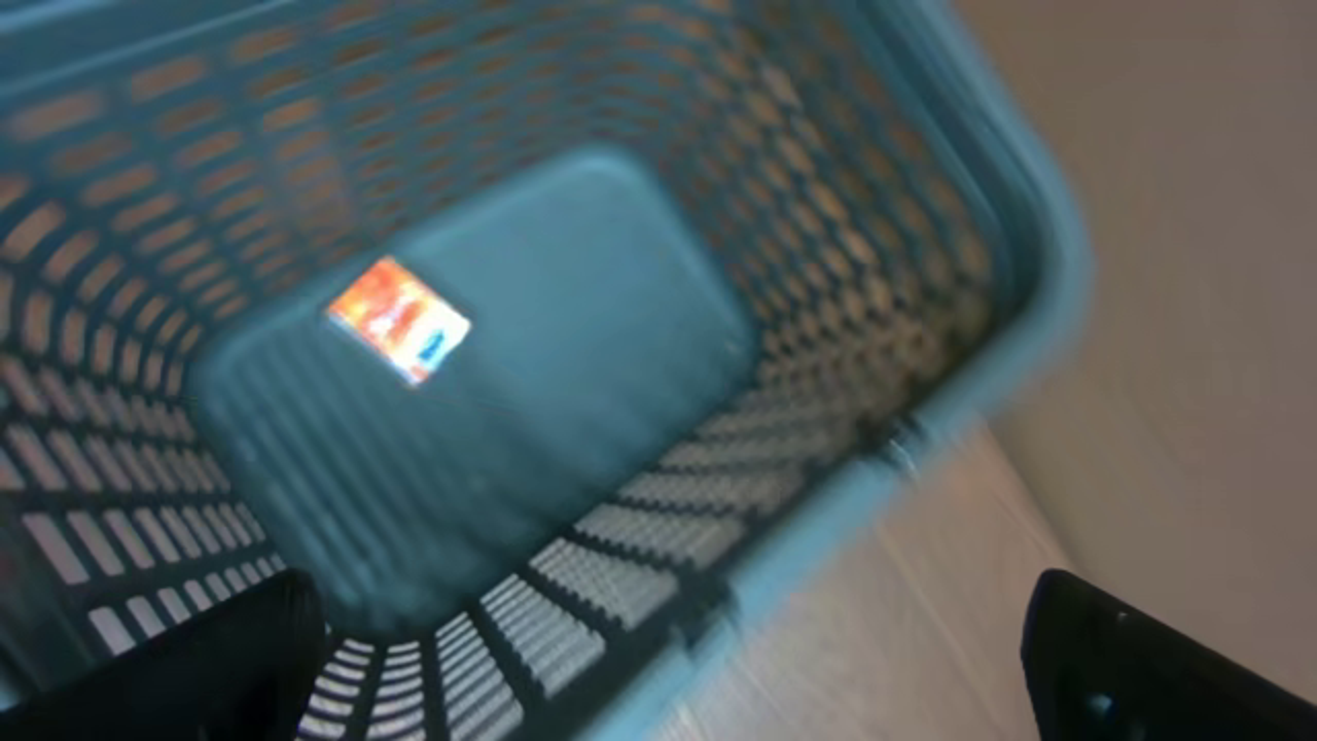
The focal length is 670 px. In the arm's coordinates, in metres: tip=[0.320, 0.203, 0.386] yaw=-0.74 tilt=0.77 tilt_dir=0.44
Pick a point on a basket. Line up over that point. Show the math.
Basket: at (721, 196)
Going straight down, the gripper lands at: (458, 552)
Gap right in the picture ~ 0.162 m
Gap up in the picture ~ 0.255 m
Picture right, in the arm's axes = (cos(yaw), sin(yaw)) = (cos(-0.74), sin(-0.74)) = (0.738, -0.674)
Picture up, in the arm's axes = (-sin(yaw), cos(yaw)) = (0.674, 0.738)
Move = gap right * picture right + gap up * picture up = 0.162 * (0.738, -0.674) + 0.255 * (0.674, 0.738) = (0.291, 0.079) m
New position = tip + move = (0.320, 0.203) + (0.291, 0.079) = (0.611, 0.282) m
Length of the move = sqrt(0.291**2 + 0.079**2) = 0.302 m
Lined up to begin with (within 0.02 m)? 0.302 >= 0.02, so no
